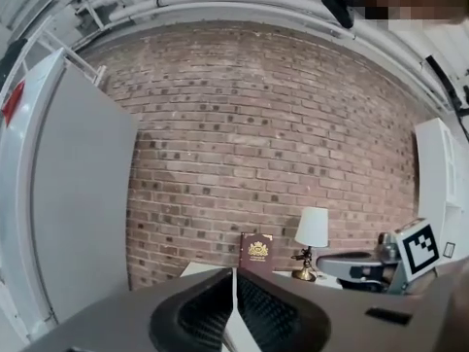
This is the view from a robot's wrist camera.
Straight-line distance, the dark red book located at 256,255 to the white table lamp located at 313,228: 11 in.
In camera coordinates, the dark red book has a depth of 26 in.
